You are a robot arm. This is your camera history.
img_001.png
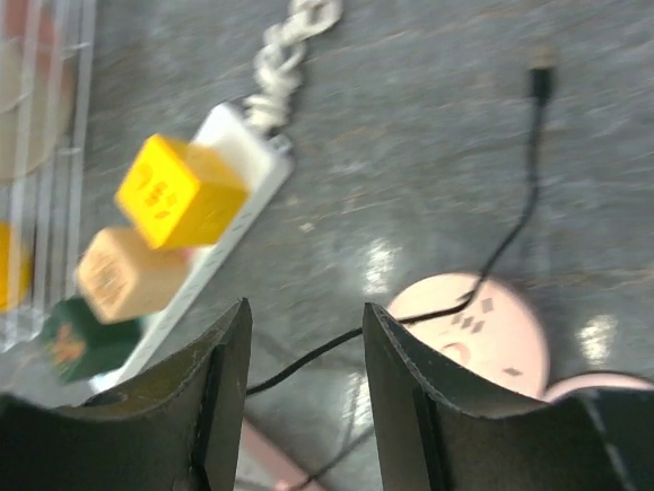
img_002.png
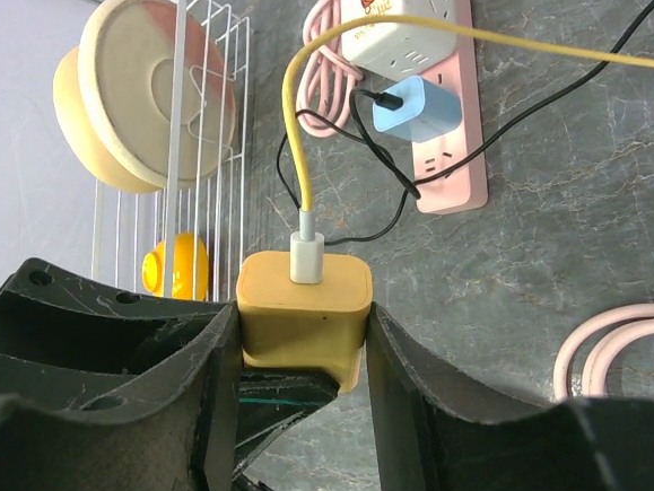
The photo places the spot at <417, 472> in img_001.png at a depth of 7.2 cm.
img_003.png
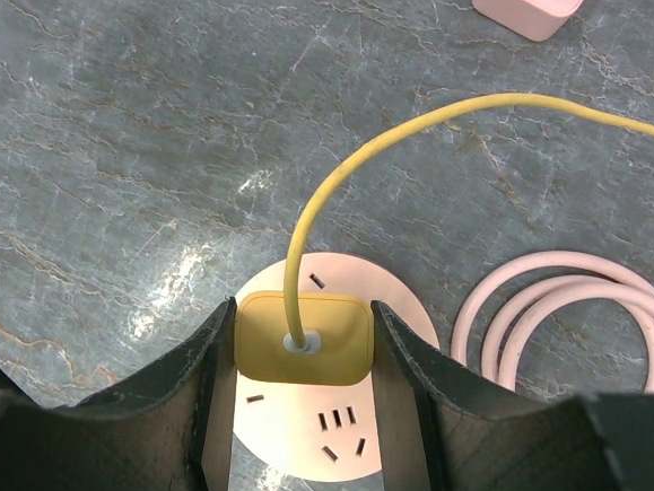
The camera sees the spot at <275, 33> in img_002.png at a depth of 52.9 cm.
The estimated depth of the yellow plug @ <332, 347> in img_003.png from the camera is 13.1 cm.
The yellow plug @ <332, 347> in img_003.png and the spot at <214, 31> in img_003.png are 18.0 cm apart.
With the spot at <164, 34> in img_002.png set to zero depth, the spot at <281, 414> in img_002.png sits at -31.1 cm.
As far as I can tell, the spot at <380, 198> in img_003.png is 21.8 cm from the camera.
